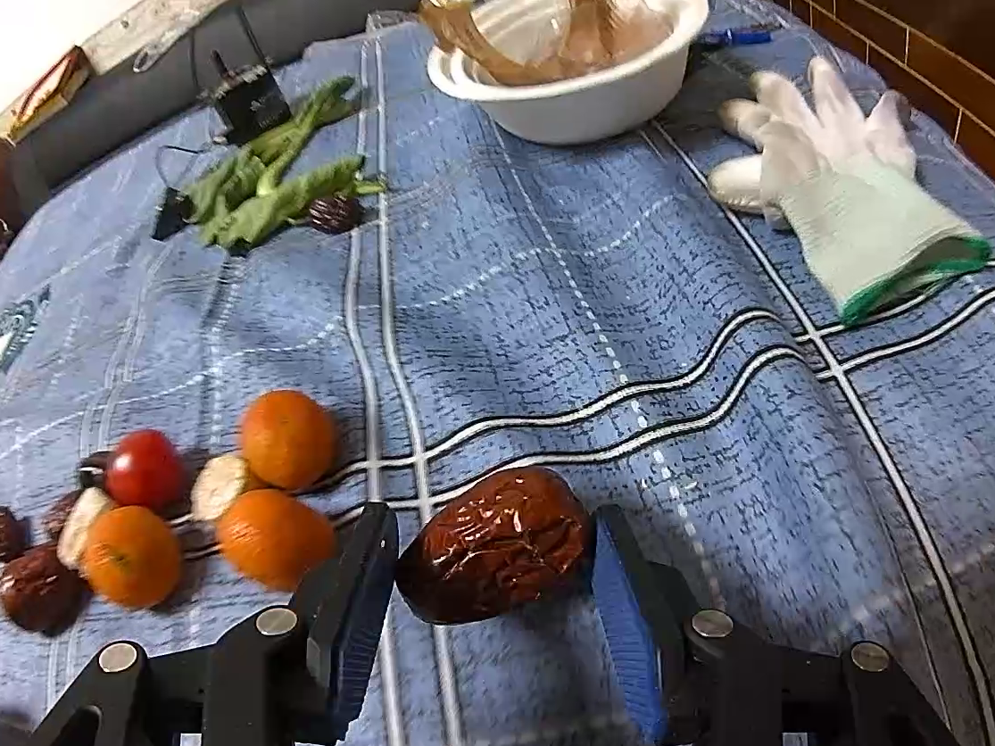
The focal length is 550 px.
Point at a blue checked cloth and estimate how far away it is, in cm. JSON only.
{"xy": [586, 313], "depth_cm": 18.1}
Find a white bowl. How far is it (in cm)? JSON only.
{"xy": [568, 63], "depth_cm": 23.3}
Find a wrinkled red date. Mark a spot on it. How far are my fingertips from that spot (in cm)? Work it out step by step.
Where the fingertips would meet: at (491, 526), depth ≈ 12.9 cm
Wrinkled red date: at (501, 572), depth ≈ 10.8 cm
Ahead = object depth − fingertip depth = 10.8 − 12.9 = -2.1 cm
Right of the fingertips ≈ 0.2 cm
Down from the fingertips ≈ 0.4 cm
Distance = √(ahead² + right² + down²) = √((-2.1)² + 0.2² + 0.4²) = 2.1 cm
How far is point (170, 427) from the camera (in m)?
0.21
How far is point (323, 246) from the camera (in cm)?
25.9
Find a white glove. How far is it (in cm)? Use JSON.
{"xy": [845, 179], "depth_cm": 16.2}
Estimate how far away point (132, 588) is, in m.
0.14
